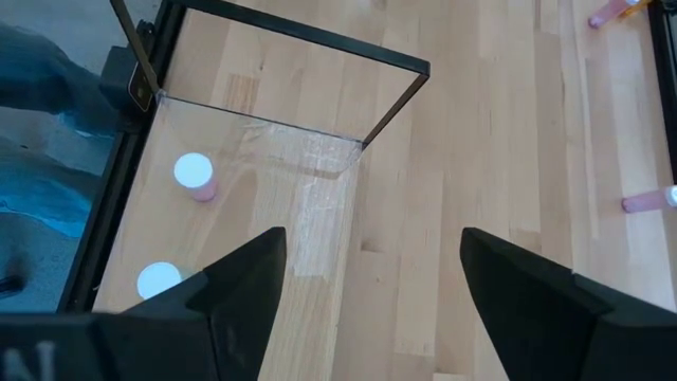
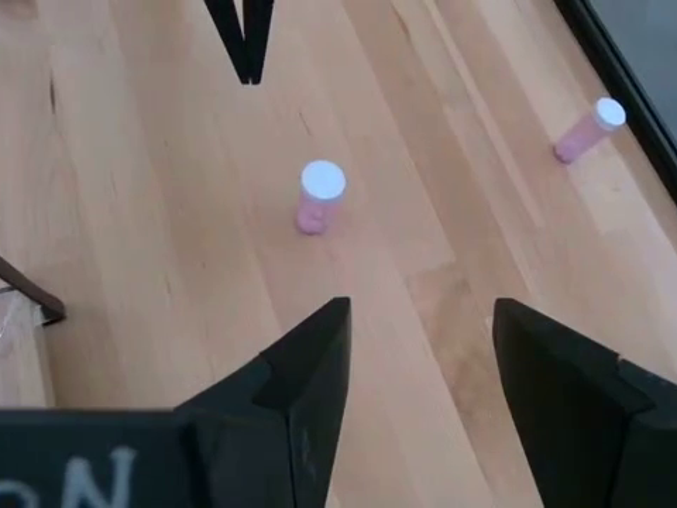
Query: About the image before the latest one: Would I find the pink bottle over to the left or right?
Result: right
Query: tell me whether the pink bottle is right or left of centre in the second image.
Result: right
